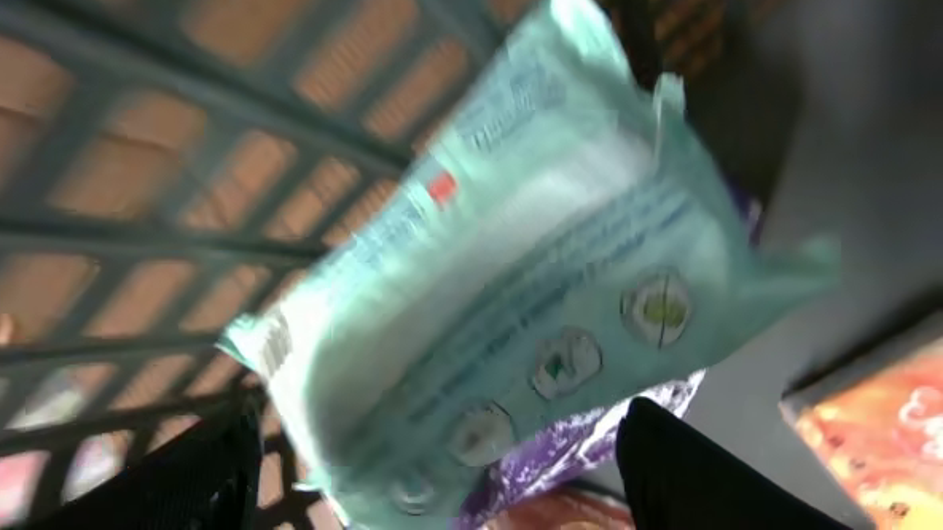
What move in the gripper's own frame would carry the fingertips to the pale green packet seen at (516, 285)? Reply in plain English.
The pale green packet seen at (516, 285) is 1.4 cm right, 2.7 cm up and 0.5 cm forward.
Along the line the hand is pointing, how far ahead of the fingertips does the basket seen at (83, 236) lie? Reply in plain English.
Roughly 1.0 cm.
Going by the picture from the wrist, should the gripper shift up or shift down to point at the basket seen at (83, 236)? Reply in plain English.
Move the hand up.
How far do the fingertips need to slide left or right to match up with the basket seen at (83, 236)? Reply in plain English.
6.0 cm left, roughly.
